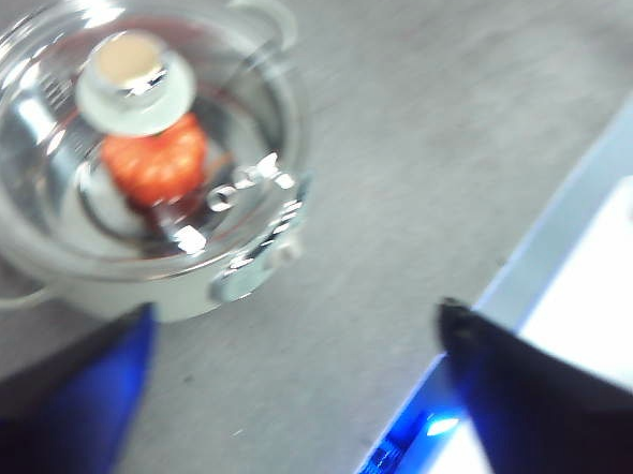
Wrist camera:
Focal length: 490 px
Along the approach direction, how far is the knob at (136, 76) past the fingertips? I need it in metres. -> Roughly 0.192 m ahead of the tips.
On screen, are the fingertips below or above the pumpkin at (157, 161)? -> In the shot, the fingertips are below the pumpkin at (157, 161).
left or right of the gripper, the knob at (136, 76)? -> From what I can see, left.
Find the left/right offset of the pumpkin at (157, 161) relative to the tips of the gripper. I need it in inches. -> It comes to 4.4 in to the left.
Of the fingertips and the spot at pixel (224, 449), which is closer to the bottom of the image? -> The spot at pixel (224, 449) is nearer the bottom of the image than the fingertips.
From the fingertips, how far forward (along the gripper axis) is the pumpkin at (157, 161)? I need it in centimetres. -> 26.2 cm more.
